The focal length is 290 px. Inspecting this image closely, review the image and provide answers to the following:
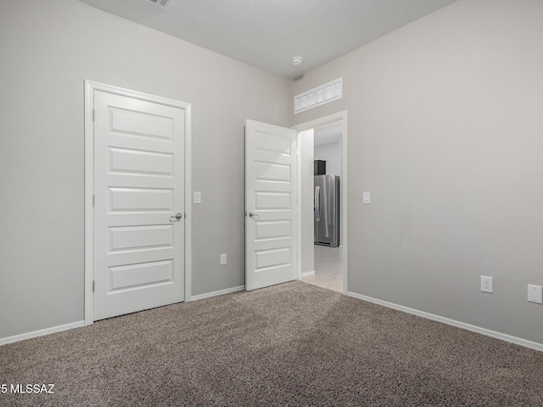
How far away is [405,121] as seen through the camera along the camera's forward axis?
9.26ft

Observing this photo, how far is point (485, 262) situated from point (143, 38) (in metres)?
3.61

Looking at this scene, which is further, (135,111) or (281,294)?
(281,294)

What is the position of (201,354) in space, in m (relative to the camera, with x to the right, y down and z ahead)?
(-0.48, 1.03, 2.03)

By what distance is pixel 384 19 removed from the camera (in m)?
2.69

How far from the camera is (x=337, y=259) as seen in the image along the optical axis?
5.45 m

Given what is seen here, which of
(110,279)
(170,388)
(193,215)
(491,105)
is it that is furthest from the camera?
(193,215)

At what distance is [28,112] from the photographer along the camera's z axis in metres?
2.29

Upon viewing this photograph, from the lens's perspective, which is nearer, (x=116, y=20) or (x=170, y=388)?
(x=170, y=388)

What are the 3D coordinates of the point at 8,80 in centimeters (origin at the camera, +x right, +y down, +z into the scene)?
(-195, -91, 222)

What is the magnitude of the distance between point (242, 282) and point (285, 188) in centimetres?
130

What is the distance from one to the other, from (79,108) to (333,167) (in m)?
6.50

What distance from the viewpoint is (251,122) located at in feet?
11.4

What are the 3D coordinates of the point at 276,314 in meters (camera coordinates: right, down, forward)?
(0.05, 1.04, 2.75)

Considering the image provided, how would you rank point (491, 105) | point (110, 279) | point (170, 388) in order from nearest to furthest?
point (170, 388)
point (491, 105)
point (110, 279)

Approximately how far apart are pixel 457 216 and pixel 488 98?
0.97 m

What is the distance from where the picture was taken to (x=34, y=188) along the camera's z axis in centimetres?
231

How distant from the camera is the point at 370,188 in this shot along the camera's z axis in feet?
10.2

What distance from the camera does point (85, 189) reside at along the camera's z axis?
8.26 ft

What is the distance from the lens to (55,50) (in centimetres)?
240

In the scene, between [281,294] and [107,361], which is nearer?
[107,361]

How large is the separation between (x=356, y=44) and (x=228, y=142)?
175cm

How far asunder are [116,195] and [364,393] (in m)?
2.46
